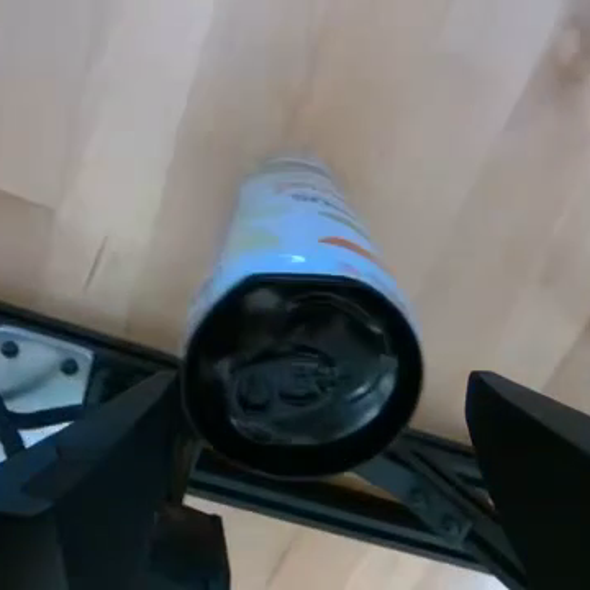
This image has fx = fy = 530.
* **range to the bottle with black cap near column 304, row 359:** 11 centimetres
